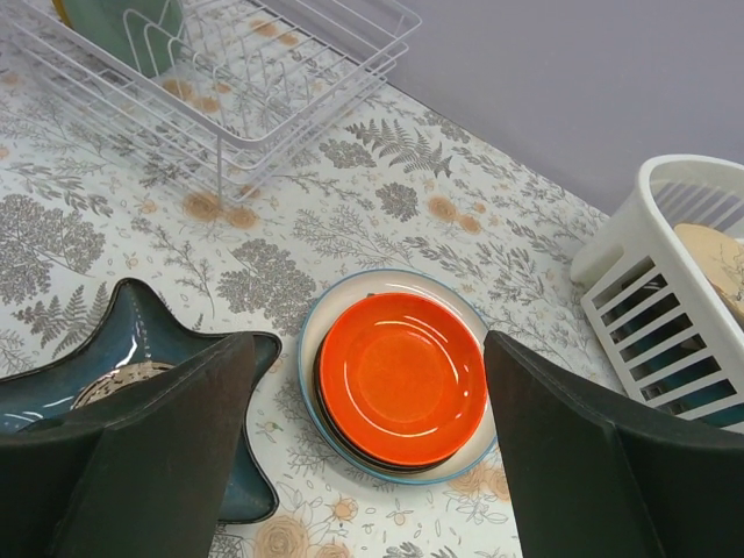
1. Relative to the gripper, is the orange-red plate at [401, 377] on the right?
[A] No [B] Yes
B
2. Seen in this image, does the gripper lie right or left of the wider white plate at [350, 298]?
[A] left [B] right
B
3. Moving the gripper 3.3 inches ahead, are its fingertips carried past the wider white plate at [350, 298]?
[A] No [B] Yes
A
